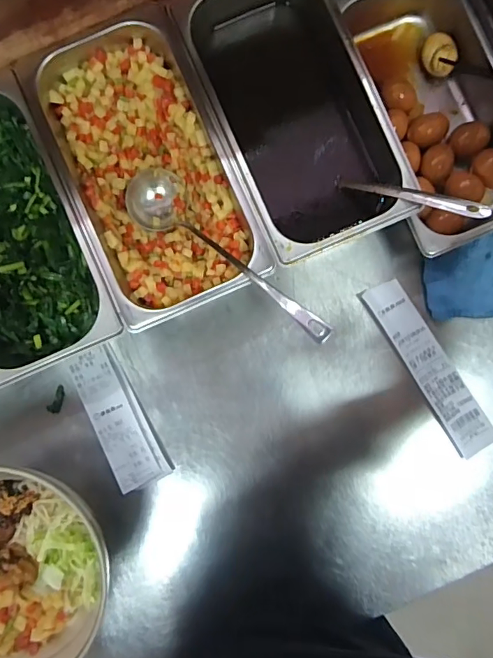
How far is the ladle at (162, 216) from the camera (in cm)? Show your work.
Endpoints: (141, 171), (320, 343)
Actual size: about 27.4 cm
Size in pixels = sqrt((320 - 141)^2 + (343 - 171)^2) = 248 px
Focal length: about 470 px
Depth = focal length * actual size / size in pixels = 470 * 27.4 / 248 = 51.9 cm
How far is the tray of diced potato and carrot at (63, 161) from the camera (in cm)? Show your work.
Endpoints: (90, 33), (205, 303)
Actual size: about 34.6 cm
Size in pixels = sqrt((205 - 90)^2 + (303 - 33)^2) = 293 px
Depth = focal length * actual size / size in pixels = 470 * 34.6 / 293 = 55.5 cm
